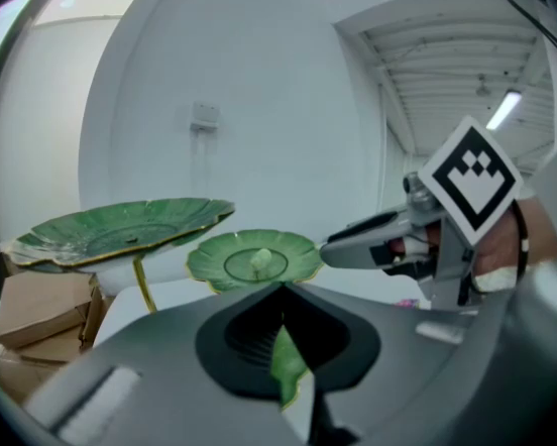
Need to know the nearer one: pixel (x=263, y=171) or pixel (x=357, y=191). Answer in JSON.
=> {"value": "pixel (x=263, y=171)"}
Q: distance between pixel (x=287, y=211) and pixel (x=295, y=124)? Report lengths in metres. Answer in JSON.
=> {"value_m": 0.415}
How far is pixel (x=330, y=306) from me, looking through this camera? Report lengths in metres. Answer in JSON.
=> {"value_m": 0.073}
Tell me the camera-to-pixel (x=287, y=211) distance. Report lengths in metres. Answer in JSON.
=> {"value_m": 0.712}
